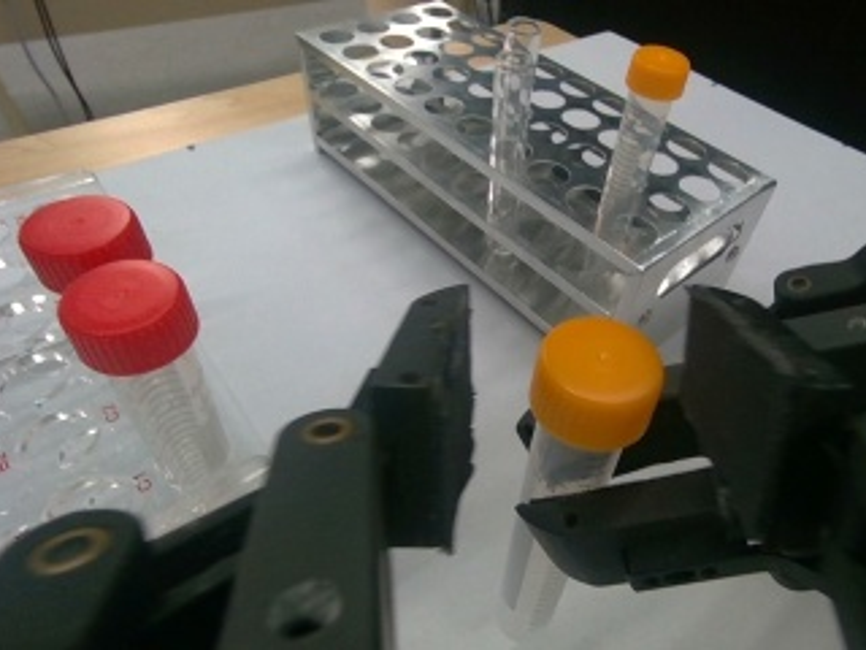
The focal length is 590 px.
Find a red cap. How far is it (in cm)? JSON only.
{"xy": [125, 312], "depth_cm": 10.3}
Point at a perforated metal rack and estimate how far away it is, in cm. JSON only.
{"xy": [399, 66], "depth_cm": 30.1}
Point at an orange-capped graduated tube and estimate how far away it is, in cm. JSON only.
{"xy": [596, 377], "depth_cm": 9.3}
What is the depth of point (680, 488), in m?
0.103
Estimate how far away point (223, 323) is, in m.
0.265
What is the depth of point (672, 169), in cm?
25.8
